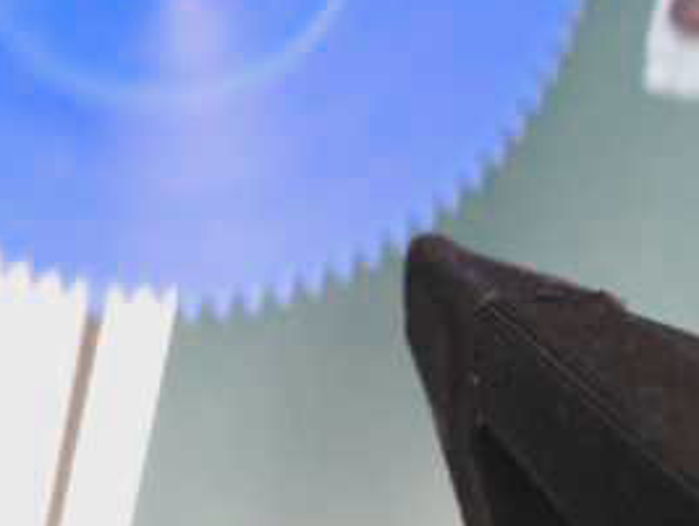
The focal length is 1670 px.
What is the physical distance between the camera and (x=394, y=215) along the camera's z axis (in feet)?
0.815

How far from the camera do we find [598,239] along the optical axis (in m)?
0.309

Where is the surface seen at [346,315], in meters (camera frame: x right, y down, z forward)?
(-0.001, 0.010, 0.308)

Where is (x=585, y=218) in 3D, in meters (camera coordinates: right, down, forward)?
(0.042, -0.008, 0.308)

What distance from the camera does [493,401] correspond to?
141 millimetres

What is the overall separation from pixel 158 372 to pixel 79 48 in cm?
8.0

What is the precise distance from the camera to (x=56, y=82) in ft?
0.774

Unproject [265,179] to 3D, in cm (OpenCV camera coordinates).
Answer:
(-1.2, -1.2, 24.5)

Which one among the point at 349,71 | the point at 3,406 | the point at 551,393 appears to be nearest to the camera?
the point at 551,393

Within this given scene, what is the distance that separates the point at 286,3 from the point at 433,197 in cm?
4.0

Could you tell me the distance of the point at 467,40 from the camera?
24.1 centimetres

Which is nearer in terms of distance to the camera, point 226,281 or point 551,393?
point 551,393

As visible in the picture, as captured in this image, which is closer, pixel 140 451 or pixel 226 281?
pixel 226 281

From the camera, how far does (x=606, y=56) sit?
11.83 inches

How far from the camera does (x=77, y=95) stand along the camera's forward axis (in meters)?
0.237

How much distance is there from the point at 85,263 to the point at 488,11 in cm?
7.0

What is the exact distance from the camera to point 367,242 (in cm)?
24.9

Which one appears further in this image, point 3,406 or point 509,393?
point 3,406

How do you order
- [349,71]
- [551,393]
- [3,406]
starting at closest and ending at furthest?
[551,393]
[349,71]
[3,406]

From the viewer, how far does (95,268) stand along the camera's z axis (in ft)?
0.814

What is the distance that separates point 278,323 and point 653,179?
0.237ft

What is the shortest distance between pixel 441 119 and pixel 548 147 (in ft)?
0.208

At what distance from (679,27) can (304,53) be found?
95mm
